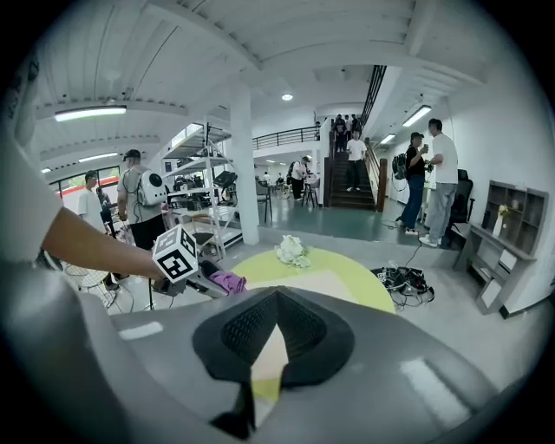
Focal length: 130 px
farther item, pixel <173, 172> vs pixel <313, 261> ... pixel <173, 172>
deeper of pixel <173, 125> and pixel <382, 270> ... pixel <173, 125>
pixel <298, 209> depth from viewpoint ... 11ft
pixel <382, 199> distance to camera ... 9ft
